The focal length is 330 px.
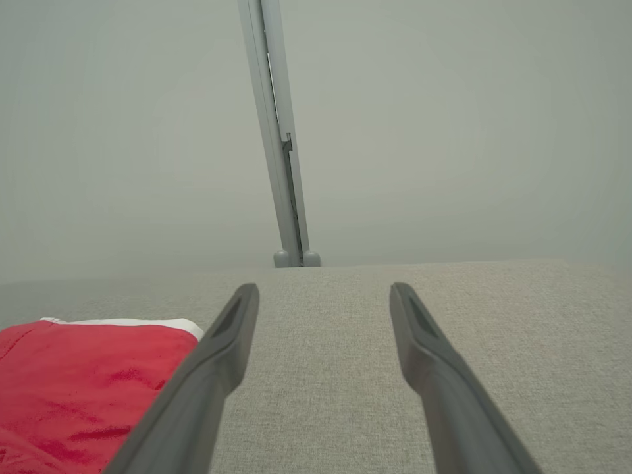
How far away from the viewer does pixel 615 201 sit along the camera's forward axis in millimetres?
623

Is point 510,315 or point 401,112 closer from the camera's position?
point 510,315

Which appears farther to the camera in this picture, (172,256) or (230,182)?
(172,256)

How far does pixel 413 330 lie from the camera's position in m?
0.08

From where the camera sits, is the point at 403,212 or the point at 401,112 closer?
the point at 401,112

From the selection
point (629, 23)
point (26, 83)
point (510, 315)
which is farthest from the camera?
point (26, 83)

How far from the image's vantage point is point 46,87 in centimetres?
68.5

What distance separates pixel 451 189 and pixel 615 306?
0.39m

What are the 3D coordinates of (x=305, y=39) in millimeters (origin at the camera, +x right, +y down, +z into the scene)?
(-19, -346, 594)

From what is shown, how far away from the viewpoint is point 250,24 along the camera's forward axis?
23.78 inches

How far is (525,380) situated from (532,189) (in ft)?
1.74

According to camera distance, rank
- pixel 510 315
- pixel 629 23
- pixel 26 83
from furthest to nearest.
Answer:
pixel 26 83 → pixel 629 23 → pixel 510 315

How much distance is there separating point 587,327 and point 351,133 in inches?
19.54

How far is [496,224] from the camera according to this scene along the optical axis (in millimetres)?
680

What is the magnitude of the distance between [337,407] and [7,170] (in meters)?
0.97

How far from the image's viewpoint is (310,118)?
2.125 feet

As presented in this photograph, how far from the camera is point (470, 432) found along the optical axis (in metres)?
0.06

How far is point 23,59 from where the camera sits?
0.66 m

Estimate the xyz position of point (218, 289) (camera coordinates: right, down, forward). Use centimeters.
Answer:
(-12.2, 6.7, 40.4)

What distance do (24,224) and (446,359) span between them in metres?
1.10

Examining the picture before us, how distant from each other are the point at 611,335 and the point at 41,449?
1.414 feet

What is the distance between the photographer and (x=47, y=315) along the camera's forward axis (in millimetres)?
385

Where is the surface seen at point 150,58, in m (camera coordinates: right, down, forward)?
(-0.317, -0.340, 0.644)
